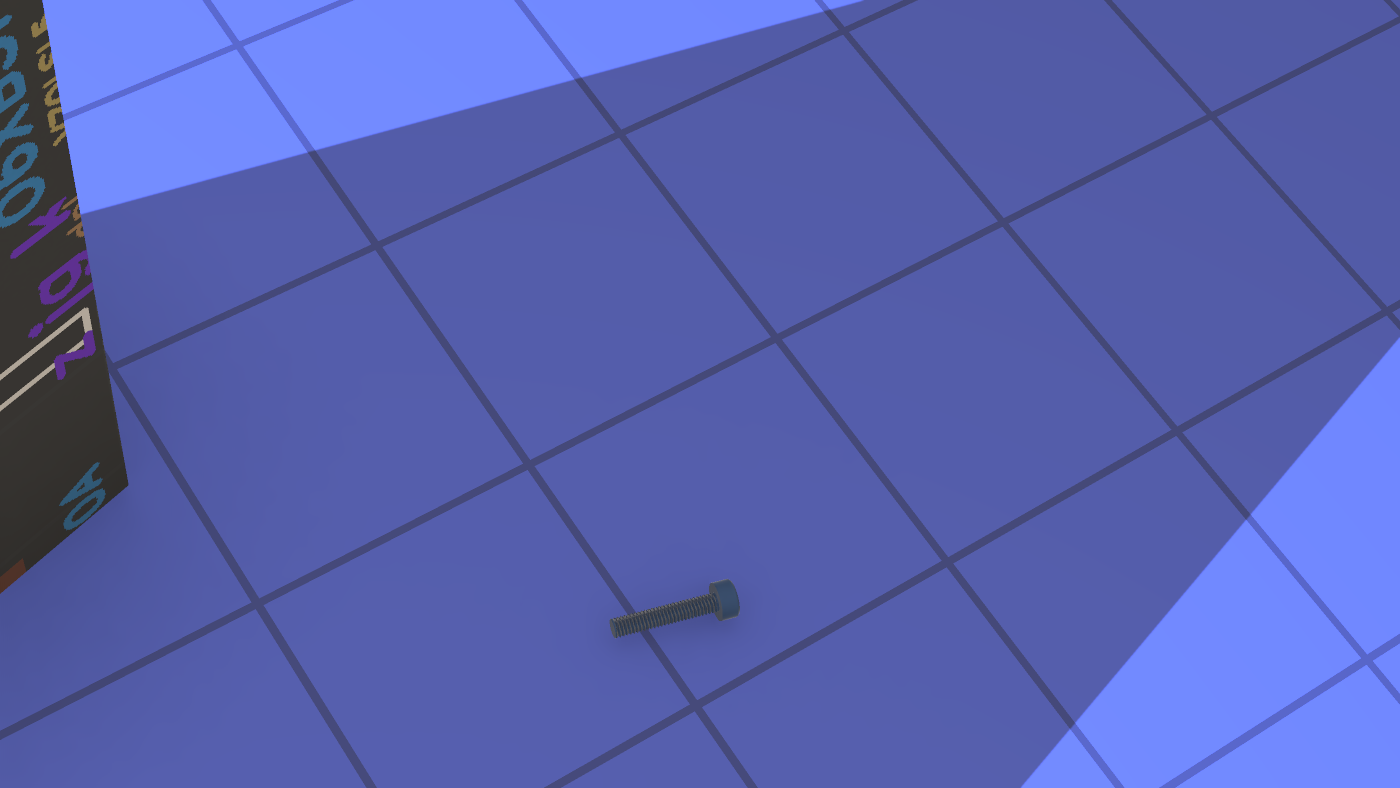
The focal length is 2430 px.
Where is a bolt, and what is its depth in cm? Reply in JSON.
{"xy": [677, 611], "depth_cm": 34.7}
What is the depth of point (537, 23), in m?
0.405
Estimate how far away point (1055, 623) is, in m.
0.358
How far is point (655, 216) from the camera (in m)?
0.387
